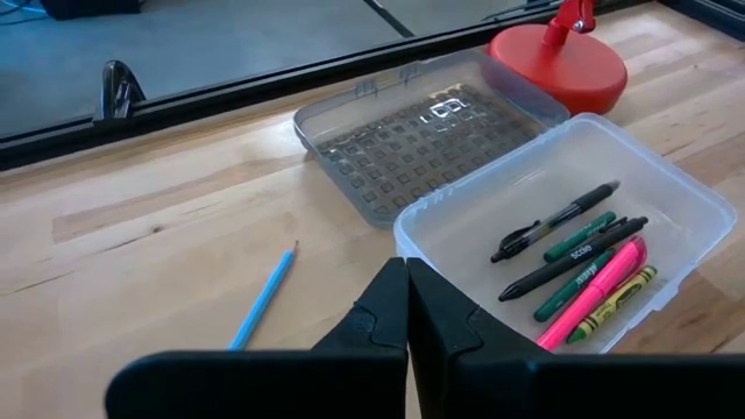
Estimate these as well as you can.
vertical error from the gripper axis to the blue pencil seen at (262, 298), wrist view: 3.0 inches down
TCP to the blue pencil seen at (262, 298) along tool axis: 4.3 inches
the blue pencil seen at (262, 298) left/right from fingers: 3.2 inches left
